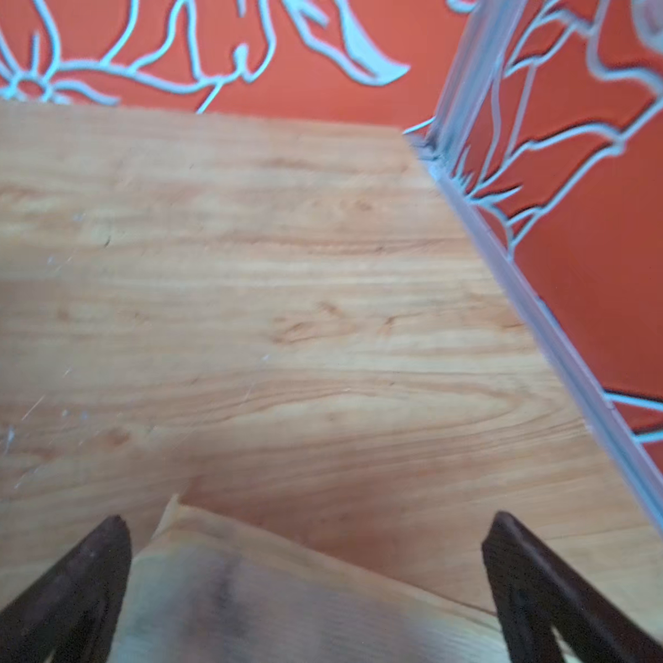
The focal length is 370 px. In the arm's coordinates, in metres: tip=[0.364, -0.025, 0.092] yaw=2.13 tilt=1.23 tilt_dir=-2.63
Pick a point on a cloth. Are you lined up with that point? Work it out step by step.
Cloth: pixel (250, 598)
Where the gripper would land if lowered straight down: (286, 596)
Error right in the image: about -0.014 m
Error up in the image: about -0.001 m
Image right, in the arm's axes = (cos(yaw), sin(yaw)) = (cos(2.13), sin(2.13)) = (-0.531, 0.848)
Image up, in the arm's axes = (-sin(yaw), cos(yaw)) = (-0.848, -0.531)
Move = error right * image right + error up * image up = -0.014 * (-0.531, 0.848) + (-0.001) * (-0.848, -0.531) = (0.008, -0.011) m
New position = tip + move = (0.364, -0.025) + (0.008, -0.011) = (0.372, -0.036) m
Distance to move = sqrt(0.008^2 + (-0.011)^2) = 0.014 m
Lined up (within 0.02 m)? 0.014 < 0.02, so yes
